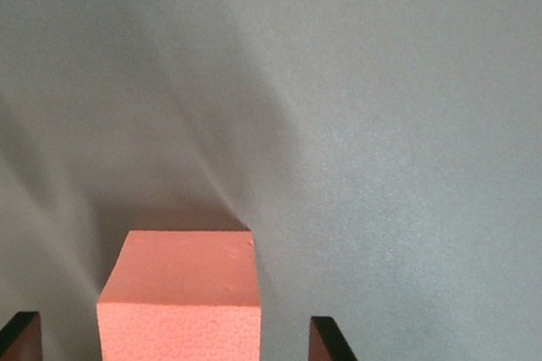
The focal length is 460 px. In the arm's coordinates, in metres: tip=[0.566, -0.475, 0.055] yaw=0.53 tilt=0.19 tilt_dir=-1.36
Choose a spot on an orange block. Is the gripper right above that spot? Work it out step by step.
Orange block: at (179, 308)
Spot straight below the gripper: (176, 339)
Gap right in the image ≈ 0.002 m
Gap up in the image ≈ 0.013 m
Image right, in the arm's axes = (cos(yaw), sin(yaw)) = (cos(0.53), sin(0.53)) = (0.863, 0.506)
Image up, in the arm's axes = (-sin(yaw), cos(yaw)) = (-0.506, 0.863)
Move = gap right × image right + gap up × image up = 0.002 × (0.863, 0.506) + 0.013 × (-0.506, 0.863) = (-0.005, 0.012) m
New position = tip + move = (0.566, -0.475) + (-0.005, 0.012) = (0.561, -0.463) m
Distance to move = √((-0.005)² + 0.012²) = 0.013 m
Lined up (within 0.02 m)? 0.013 < 0.02, so yes
